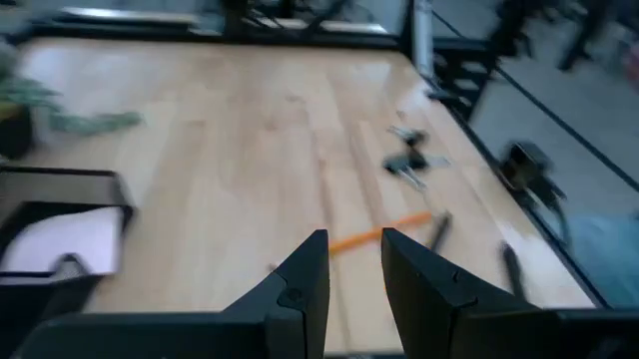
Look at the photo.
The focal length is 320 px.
What's the along-axis gap between the gripper tips and the orange pencil?

~214 millimetres

from the fingertips, is the organizer at pixel (43, 192) under 150 millimetres away
Return a boolean.

False

Left or right of the claw is the orange pencil?

Right

